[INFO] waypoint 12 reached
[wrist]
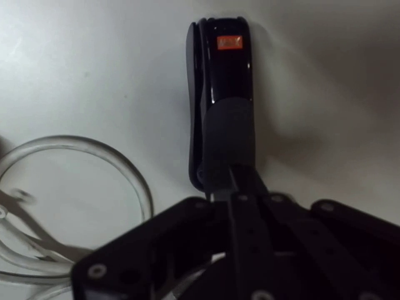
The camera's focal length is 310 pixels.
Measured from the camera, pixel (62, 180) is 9.3 inches away.
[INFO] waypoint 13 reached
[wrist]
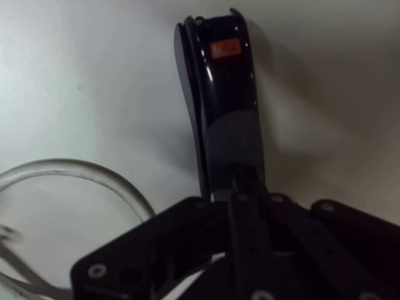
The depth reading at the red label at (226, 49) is 6.2 inches.
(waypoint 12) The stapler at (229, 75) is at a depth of 7.0 inches.
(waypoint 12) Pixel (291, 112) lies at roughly 9.9 inches from the camera.
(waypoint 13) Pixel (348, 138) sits 9.2 inches from the camera.
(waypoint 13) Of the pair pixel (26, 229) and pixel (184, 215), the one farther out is pixel (26, 229).
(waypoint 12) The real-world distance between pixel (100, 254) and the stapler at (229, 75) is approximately 4.9 inches.
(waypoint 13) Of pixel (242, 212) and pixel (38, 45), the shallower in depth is pixel (242, 212).
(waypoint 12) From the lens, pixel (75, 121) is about 8.8 inches away.
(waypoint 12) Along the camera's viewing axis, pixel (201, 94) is 7.4 inches out.
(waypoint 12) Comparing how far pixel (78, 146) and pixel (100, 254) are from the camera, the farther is pixel (78, 146).
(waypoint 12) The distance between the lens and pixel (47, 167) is 9.1 inches.
